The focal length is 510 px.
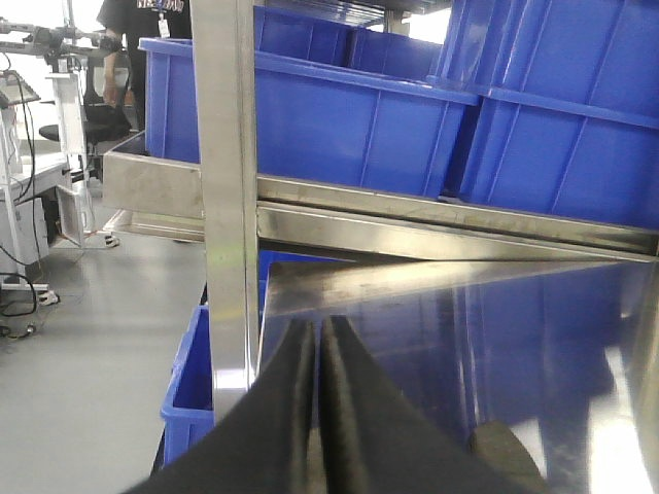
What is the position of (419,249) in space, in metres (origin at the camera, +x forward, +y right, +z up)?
(0.661, 0.135, -0.033)

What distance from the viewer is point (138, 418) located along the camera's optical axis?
1.564 metres

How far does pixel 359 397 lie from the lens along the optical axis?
0.082 metres

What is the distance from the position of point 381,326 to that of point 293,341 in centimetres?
41.2

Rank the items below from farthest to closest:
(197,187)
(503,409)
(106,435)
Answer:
(106,435) → (197,187) → (503,409)

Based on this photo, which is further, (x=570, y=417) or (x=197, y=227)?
(x=197, y=227)

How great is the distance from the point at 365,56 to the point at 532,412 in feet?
2.773

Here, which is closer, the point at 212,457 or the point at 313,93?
the point at 212,457

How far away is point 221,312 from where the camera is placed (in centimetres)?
67.3

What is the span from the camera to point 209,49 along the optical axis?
22.09 inches

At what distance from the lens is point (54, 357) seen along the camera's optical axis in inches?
73.50

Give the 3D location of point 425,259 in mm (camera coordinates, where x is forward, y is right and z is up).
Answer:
(663, 144, -47)

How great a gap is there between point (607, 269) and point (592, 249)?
52mm

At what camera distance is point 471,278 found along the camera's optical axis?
61.0 centimetres

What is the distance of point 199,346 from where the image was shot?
1045mm

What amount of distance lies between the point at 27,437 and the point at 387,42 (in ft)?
4.757

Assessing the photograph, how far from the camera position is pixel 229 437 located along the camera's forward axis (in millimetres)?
71
